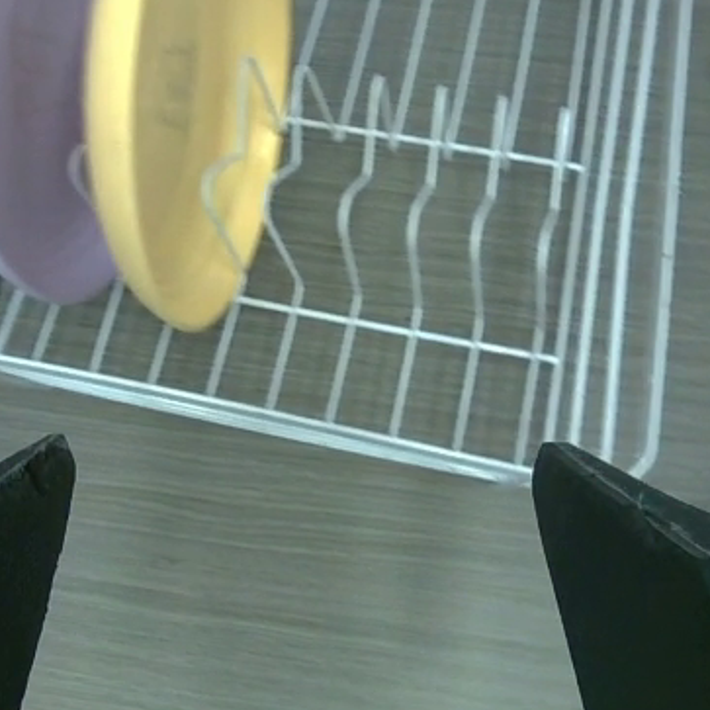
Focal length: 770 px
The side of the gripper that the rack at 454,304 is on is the right.
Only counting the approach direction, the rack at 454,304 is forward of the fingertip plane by 20.2 cm.
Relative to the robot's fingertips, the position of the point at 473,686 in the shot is lower.
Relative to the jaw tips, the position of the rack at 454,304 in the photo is higher.
